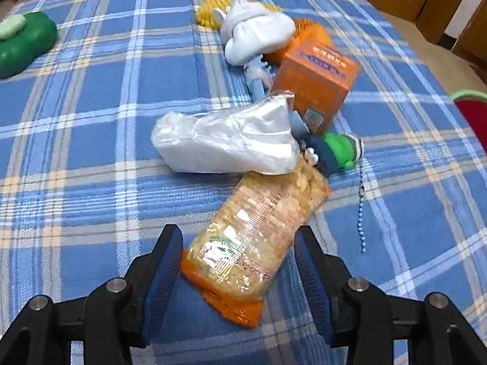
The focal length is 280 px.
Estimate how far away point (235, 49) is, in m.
0.197
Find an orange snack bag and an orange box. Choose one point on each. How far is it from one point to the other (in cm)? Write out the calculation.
Orange snack bag: at (233, 260), depth ≈ 11.7 cm
Orange box: at (314, 71), depth ≈ 15.4 cm
Gap in the image plane ≈ 10.6 cm
Depth gap = 15.4 − 11.7 = 3.7 cm
Total distance = √(gap in the image plane² + depth gap²) = √(10.6² + 3.7²) = 11.2 cm
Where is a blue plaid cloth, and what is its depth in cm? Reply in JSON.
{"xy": [44, 186], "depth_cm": 14.2}
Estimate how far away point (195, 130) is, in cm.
13.2
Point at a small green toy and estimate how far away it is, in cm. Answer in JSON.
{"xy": [21, 38], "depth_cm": 18.2}
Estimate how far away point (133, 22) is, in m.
0.245
